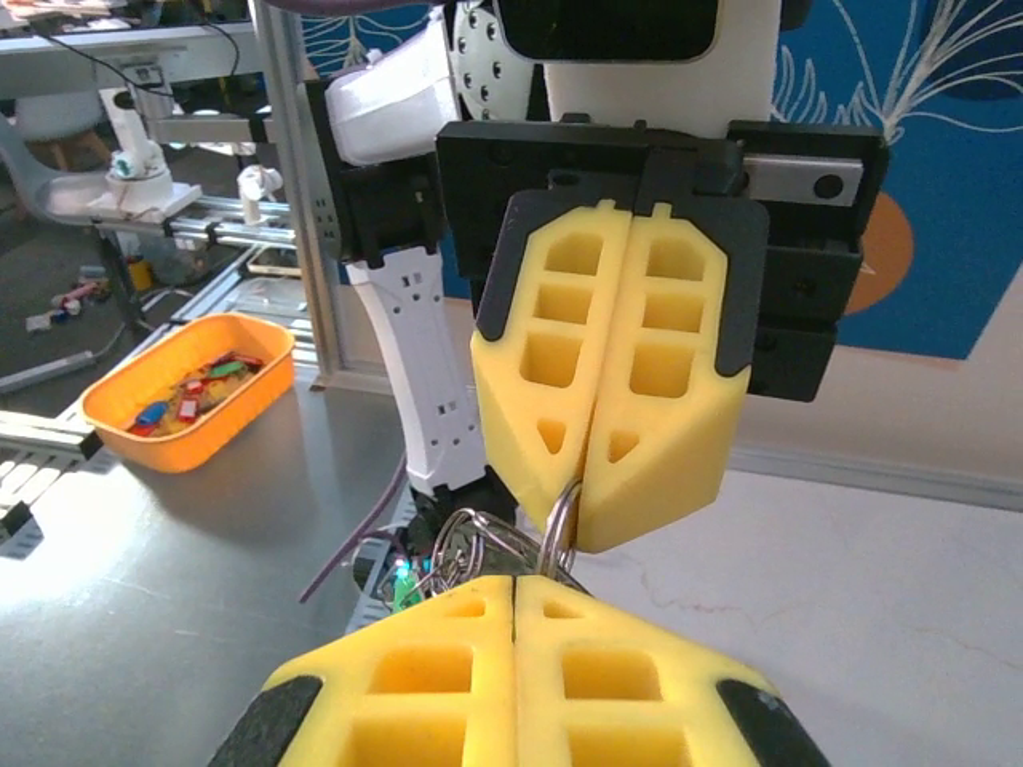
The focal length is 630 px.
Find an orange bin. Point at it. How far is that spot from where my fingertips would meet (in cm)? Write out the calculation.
Where the fingertips would meet: pixel (517, 608), depth ≈ 9.4 cm
Orange bin: pixel (112, 403), depth ≈ 74.9 cm
Forward = object depth − fingertip depth = 74.9 − 9.4 = 65.5 cm
Right of the fingertips ≈ -47.7 cm
Down from the fingertips ≈ -1.0 cm
Straight-line distance = √(forward² + right² + down²) = √(65.5² + (-47.7)² + (-1.0)²) = 81.0 cm
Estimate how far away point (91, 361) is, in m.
2.189
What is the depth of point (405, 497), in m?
0.706
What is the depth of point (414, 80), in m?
0.323
